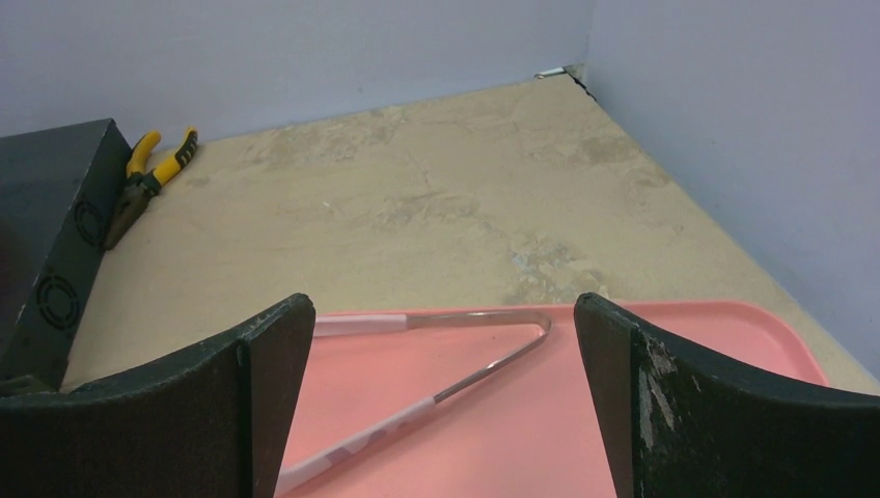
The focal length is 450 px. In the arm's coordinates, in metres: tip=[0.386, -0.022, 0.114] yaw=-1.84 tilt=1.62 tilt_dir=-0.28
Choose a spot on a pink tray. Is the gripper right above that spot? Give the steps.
Pink tray: at (505, 443)
Spot straight below the gripper: (458, 435)
Error right in the image ≈ 0.024 m
Error up in the image ≈ -0.005 m
Image right, in the arm's axes = (cos(yaw), sin(yaw)) = (cos(-1.84), sin(-1.84)) = (-0.266, -0.964)
Image up, in the arm's axes = (-sin(yaw), cos(yaw)) = (0.964, -0.266)
Move = error right · image right + error up · image up = 0.024 · (-0.266, -0.964) + (-0.005) · (0.964, -0.266) = (-0.011, -0.022) m
New position = tip + move = (0.386, -0.022) + (-0.011, -0.022) = (0.375, -0.044) m
Length of the move = √((-0.011)² + (-0.022)²) = 0.025 m
Lined up (within 0.02 m)? 0.025 ≥ 0.02, so no
